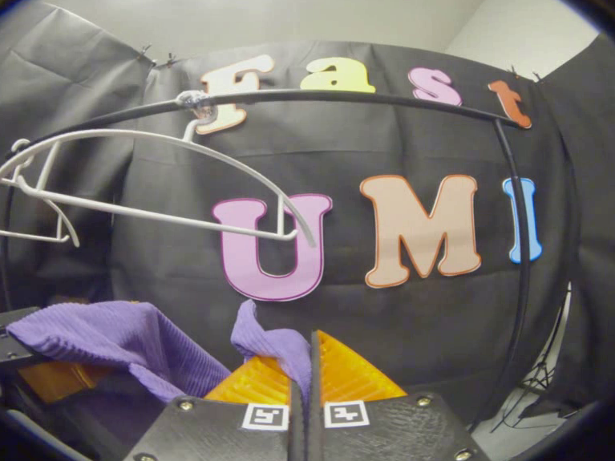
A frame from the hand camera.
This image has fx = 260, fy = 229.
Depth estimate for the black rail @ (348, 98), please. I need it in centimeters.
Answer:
28.6 centimetres or so.
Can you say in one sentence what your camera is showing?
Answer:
A gripper with orange fingers is holding some purple cloth near a white hanger, with colourful letters on a black backdrop behind.
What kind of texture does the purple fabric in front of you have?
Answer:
The purple fabric has a ribbed texture, like corduroy.
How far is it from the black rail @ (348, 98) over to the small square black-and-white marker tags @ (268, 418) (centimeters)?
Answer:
Straight line: 35.1 centimetres.
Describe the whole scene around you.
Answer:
Black cloth hangs as a backdrop, with big colourful letters on it spelling "Fast UMI". A black rail runs across in front of it, and a white hanger is on the left. At the bottom, purple ribbed fabric is caught between your gripper's orange fingers.
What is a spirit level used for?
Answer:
It is used to check whether a surface is perfectly horizontal or vertical.
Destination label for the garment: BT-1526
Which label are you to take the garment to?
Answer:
BT-1526
